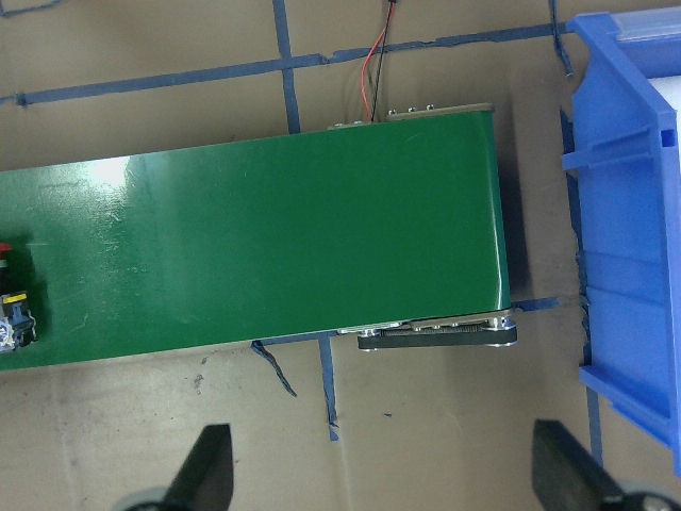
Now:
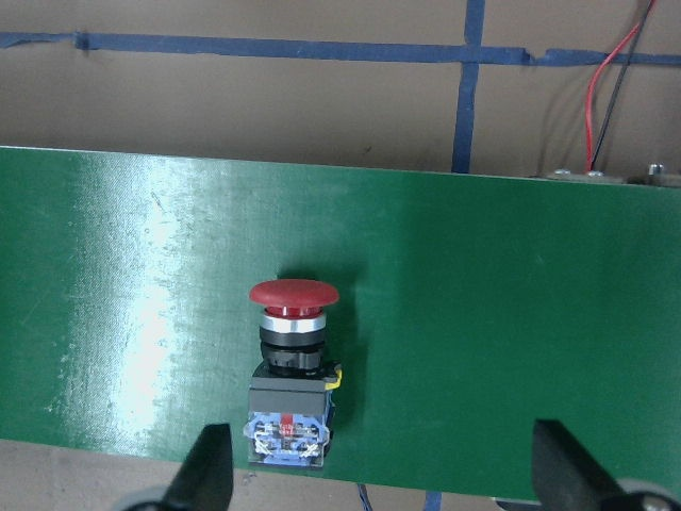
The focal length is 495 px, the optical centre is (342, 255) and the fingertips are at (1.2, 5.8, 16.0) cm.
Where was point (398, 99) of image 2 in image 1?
[245, 101]
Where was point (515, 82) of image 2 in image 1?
[318, 76]
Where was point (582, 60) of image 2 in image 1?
[357, 54]
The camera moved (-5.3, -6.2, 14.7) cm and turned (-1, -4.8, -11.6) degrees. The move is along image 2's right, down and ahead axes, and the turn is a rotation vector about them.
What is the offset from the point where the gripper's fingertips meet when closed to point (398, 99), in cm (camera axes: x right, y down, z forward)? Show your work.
Match in image 1: (245, 101)
Lens distortion: small
With the camera's turn undone = (245, 101) rotated by (1, 4.8, 11.6) degrees = (320, 81)
Shift in x = 320 - 398 = -78 px
Pixels from centre = 320 - 342 = -22 px
Depth = (focal length · move right - pixels from centre · move ahead) / shift = (495 · (-5.3) - (-22) · 14.7) / (-78) = (-2623.5 - (-323.4)) / (-78) = -2300.1 / (-78) = 29.5 cm
Right of the camera = (x - centre x) · depth / focal length = (398 - 342) · 29.5 / 495 = 3.3 cm
Down from the camera = (y - centre y) · depth / focal length = (99 - 255) · 29.5 / 495 = -9.3 cm
From the fingertips = (right, down, depth) - fingertips = (3.3, -9.3, 29.5) - (1.2, 5.8, 16.0) = (2.1, -15.1, 13.5) cm
If I closed now, would that point be between the fingertips? no
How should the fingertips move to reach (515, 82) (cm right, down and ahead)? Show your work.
Match in image 1: (318, 76)
Lens distortion: small
With the camera's turn undone = (318, 76) rotated by (1, 4.8, 11.6) degrees = (397, 69)
Shift in x = 397 - 515 = -118 px
Pixels from centre = 397 - 342 = 55 px
Depth = (focal length · move right - pixels from centre · move ahead) / shift = (495 · (-5.3) - 55 · 14.7) / (-118) = (-2623.5 - 808.5) / (-118) = -3432 / (-118) = 29.1 cm
Right of the camera = (x - centre x) · depth / focal length = (515 - 342) · 29.1 / 495 = 10.2 cm
Down from the camera = (y - centre y) · depth / focal length = (82 - 255) · 29.1 / 495 = -10.2 cm
From the fingertips = (right, down, depth) - fingertips = (10.2, -10.2, 29.1) - (1.2, 5.8, 16.0) = (9.0, -16.0, 13.1) cm
If I closed now, would that point be between the fingertips? no
